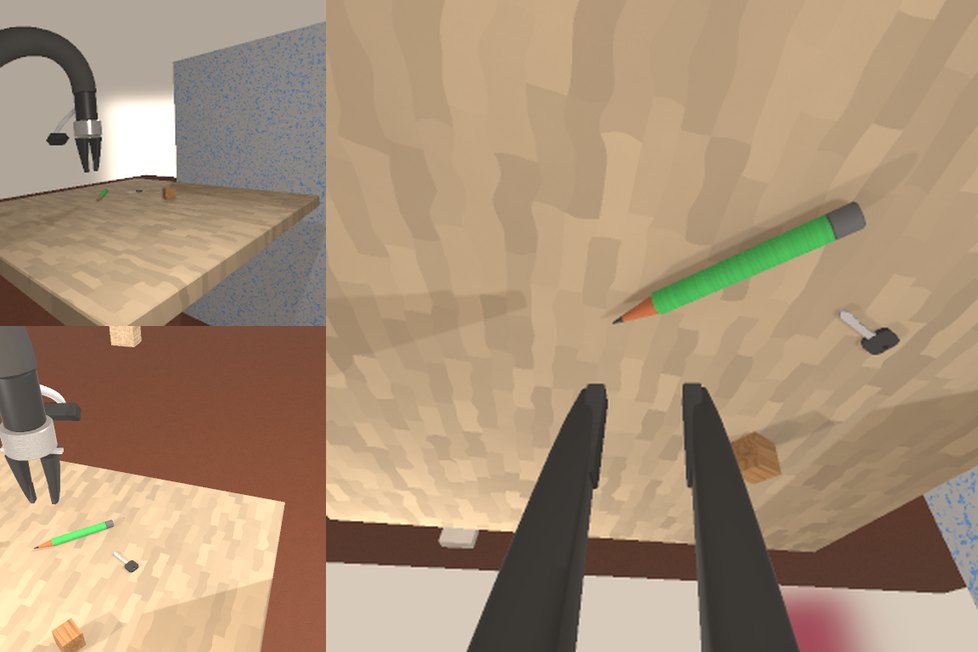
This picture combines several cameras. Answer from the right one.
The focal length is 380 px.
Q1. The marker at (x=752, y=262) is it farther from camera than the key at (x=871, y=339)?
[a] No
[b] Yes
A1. a

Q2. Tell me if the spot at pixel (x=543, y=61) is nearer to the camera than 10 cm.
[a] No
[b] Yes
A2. a

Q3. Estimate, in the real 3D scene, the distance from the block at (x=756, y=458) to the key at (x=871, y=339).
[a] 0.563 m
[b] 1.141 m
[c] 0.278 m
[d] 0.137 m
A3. d

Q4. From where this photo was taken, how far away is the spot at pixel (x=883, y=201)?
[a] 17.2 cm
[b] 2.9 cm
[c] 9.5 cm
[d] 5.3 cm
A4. a

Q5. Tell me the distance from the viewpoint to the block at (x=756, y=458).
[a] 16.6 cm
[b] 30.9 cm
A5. b

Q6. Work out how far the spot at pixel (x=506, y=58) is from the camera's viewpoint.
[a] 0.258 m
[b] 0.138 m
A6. b

